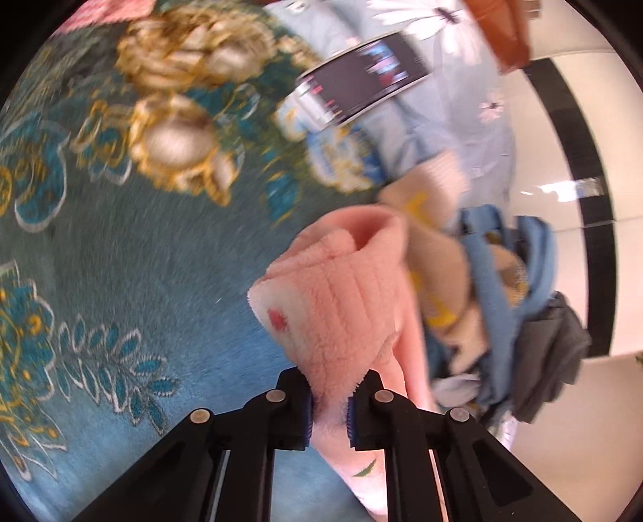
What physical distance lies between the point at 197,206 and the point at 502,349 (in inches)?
16.22

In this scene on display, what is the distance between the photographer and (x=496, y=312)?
274 millimetres

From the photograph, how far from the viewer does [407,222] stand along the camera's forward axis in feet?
0.857

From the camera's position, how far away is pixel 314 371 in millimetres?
85

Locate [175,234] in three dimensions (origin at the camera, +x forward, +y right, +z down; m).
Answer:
(0.151, -0.106, -0.035)

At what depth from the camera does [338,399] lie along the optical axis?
82 millimetres

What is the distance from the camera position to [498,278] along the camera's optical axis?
272 mm

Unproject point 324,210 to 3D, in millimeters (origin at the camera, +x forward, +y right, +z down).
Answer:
(248, -1, -76)

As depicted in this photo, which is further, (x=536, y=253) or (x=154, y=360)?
(x=536, y=253)

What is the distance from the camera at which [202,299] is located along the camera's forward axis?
6.29 inches

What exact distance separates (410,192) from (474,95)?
1.138 feet

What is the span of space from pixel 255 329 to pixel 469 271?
257mm

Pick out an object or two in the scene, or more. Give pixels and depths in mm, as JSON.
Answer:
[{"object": "phone", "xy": [361, 86], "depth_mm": 205}]

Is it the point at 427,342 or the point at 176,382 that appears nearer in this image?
the point at 176,382

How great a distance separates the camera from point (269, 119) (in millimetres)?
215

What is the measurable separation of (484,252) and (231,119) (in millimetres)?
323

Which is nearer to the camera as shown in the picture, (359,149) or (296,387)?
(296,387)

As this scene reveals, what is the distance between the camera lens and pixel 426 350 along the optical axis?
1.148 feet
